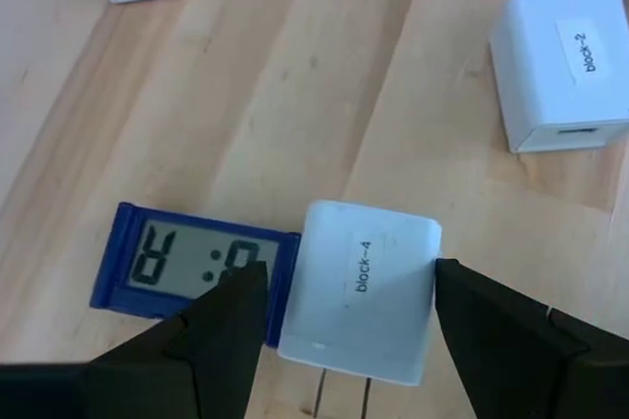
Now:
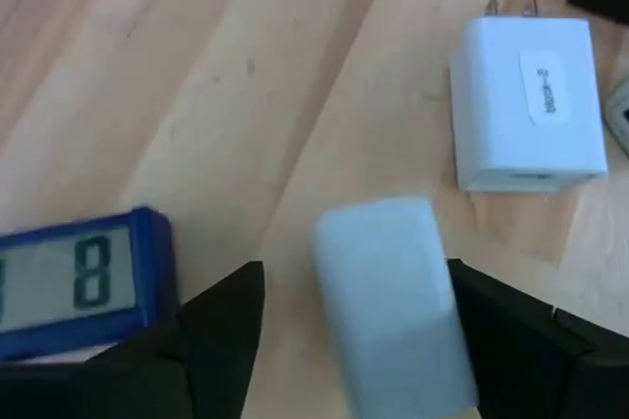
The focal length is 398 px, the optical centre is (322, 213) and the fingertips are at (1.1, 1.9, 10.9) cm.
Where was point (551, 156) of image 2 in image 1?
[596, 109]
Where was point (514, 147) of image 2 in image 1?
[560, 105]
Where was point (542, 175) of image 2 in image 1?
[589, 129]
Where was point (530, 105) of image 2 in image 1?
[570, 66]
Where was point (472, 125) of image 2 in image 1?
[519, 91]
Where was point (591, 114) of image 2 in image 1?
out of view
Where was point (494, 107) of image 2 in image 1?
[538, 72]
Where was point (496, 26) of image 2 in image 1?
[532, 1]
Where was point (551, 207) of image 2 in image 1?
[600, 159]
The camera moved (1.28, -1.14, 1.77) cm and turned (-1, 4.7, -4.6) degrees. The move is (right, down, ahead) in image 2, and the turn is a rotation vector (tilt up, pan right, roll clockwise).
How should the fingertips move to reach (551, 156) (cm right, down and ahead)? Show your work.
Match in image 1: (596, 109)
Lens distortion: small
Without the rotation = (596, 109) rotated by (1, -4.7, 4.6) degrees = (559, 127)
Parallax in y = 127 - 156 = -29 px
Pixels from centre = 127 - 213 = -86 px
Depth = (focal length * move down - pixels from centre * move ahead) / parallax = (398 * (-1.14) - (-86) * 1.77) / (-29) = (-453.72 - (-152.22)) / (-29) = -301.5 / (-29) = 10.4 cm
Right of the camera = (x - centre x) * depth / focal length = (551 - 322) * 10.4 / 398 = 6.0 cm
Down from the camera = (y - centre y) * depth / focal length = (156 - 213) * 10.4 / 398 = -1.5 cm
Offset = (right, down, depth) - fingertips = (6.0, -1.5, 10.4) - (1.1, 1.9, 10.9) = (4.9, -3.4, -0.5) cm
Between the fingers? no
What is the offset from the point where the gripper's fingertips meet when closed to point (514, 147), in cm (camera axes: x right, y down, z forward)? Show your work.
Match in image 1: (560, 105)
Lens distortion: small
Without the rotation = (560, 105) rotated by (1, -4.7, 4.6) degrees = (526, 120)
Parallax in y = 120 - 147 = -27 px
Pixels from centre = 120 - 213 = -93 px
Depth = (focal length * move down - pixels from centre * move ahead) / parallax = (398 * (-1.14) - (-93) * 1.77) / (-27) = (-453.72 - (-164.61)) / (-27) = -289.11 / (-27) = 10.7 cm
Right of the camera = (x - centre x) * depth / focal length = (514 - 322) * 10.7 / 398 = 5.2 cm
Down from the camera = (y - centre y) * depth / focal length = (147 - 213) * 10.7 / 398 = -1.8 cm
Offset = (right, down, depth) - fingertips = (5.2, -1.8, 10.7) - (1.1, 1.9, 10.9) = (4.1, -3.7, -0.2) cm
Between the fingers? no
